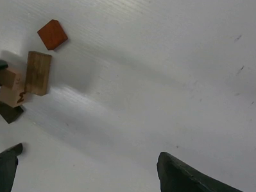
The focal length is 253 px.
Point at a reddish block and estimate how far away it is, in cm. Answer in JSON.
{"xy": [52, 35], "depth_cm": 33.8}
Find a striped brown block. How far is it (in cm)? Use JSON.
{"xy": [38, 72], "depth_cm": 36.1}
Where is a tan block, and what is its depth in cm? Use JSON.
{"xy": [11, 78], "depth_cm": 34.7}
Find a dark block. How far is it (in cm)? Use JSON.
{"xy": [11, 113], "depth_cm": 40.0}
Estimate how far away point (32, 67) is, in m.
0.36
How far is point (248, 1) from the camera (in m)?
0.27
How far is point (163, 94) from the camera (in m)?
0.33
